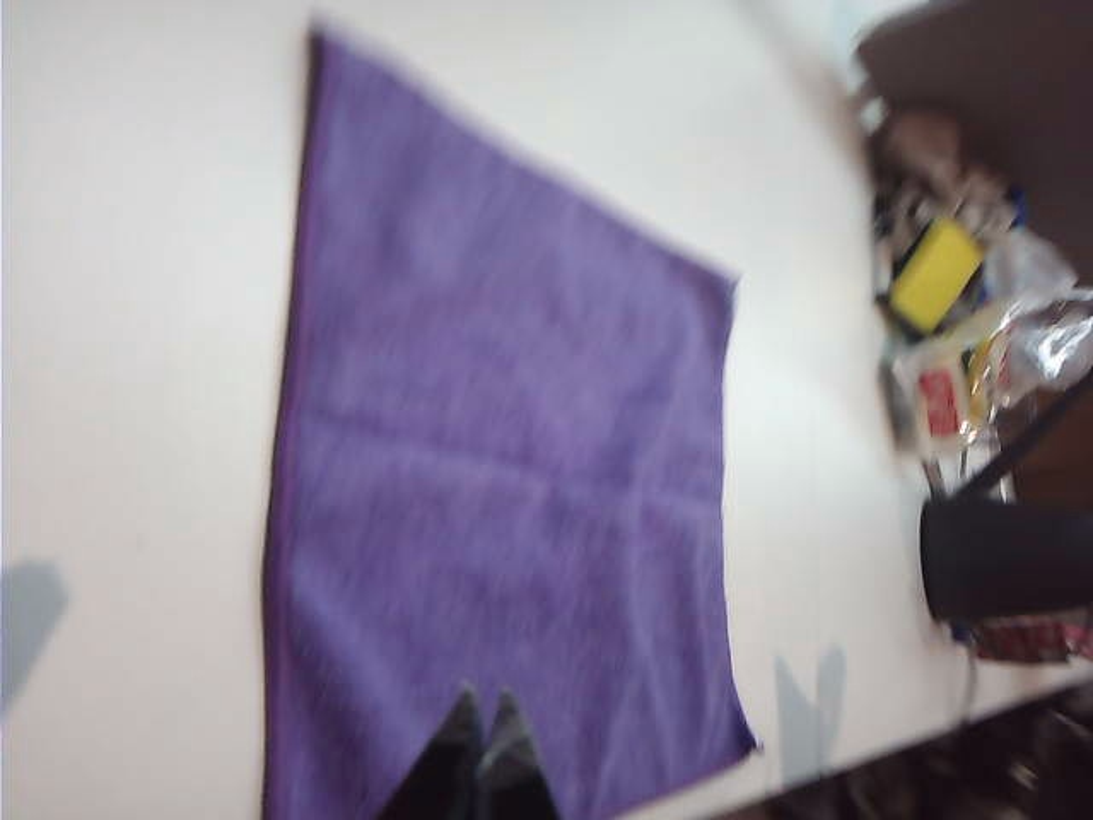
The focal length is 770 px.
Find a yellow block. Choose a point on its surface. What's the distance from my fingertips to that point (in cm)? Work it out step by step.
Where the fingertips would meet: pixel (485, 723), depth ≈ 9.5 cm
Yellow block: pixel (936, 272), depth ≈ 83.0 cm
Forward = object depth − fingertip depth = 83.0 − 9.5 = 73.5 cm
Right of the fingertips ≈ 41.0 cm
Down from the fingertips ≈ -18.7 cm
Total distance = √(forward² + right² + down²) = √(73.5² + 41.0² + (-18.7)²) = 86.2 cm
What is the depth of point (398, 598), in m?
0.244
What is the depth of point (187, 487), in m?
0.203
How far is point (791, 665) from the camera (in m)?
0.521
